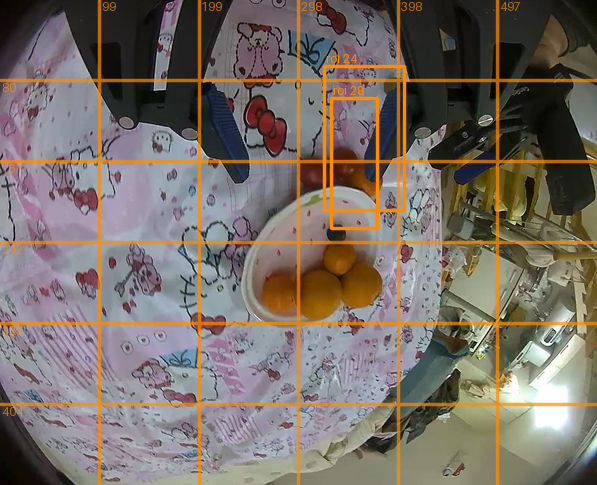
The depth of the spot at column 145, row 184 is 145 mm.
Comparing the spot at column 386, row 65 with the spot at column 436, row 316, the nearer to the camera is the spot at column 386, row 65.
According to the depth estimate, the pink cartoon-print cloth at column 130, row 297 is 166 mm from the camera.
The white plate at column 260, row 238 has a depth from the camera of 210 mm.
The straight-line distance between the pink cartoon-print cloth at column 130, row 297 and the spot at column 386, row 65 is 381 mm.
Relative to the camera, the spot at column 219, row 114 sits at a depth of 73 mm.
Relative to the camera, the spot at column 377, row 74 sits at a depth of 215 mm.
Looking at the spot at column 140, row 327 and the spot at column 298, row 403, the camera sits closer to the spot at column 140, row 327.
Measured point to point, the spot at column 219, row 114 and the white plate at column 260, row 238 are 145 mm apart.
